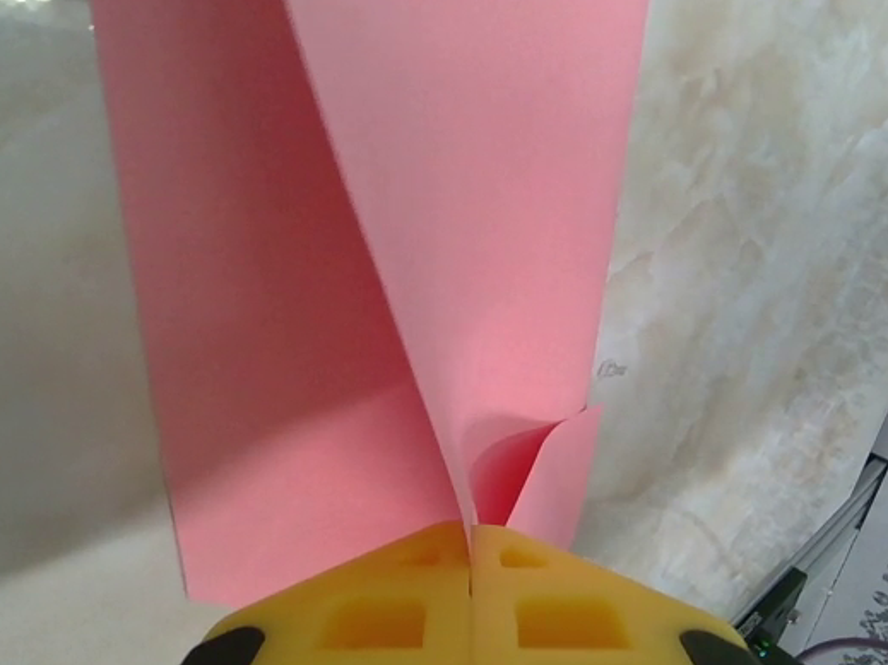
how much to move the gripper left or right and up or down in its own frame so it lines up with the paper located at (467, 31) 0.1 cm left / 6.6 cm up.
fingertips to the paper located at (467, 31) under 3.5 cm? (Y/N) N.
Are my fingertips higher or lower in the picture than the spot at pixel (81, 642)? Higher.
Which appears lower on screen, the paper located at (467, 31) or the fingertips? The fingertips.
